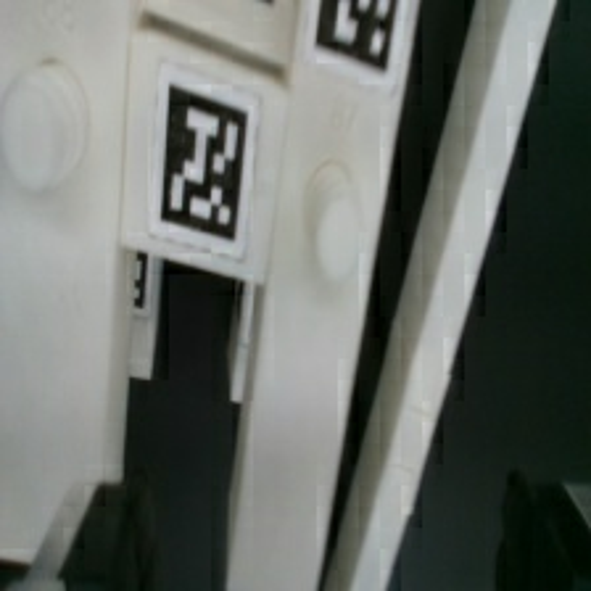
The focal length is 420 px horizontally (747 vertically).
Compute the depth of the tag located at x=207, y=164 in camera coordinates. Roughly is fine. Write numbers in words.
eleven centimetres
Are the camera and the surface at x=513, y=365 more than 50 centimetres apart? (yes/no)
no
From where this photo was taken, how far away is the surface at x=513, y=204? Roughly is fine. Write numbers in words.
twenty-four centimetres
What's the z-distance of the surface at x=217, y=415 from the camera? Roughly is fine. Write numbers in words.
twenty-four centimetres
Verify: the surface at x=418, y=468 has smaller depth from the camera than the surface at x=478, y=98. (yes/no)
no
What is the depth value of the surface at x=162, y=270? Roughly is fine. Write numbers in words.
twenty-two centimetres
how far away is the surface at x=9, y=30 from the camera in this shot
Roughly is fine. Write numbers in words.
ten centimetres
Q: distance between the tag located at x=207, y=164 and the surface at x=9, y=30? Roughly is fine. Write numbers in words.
five centimetres
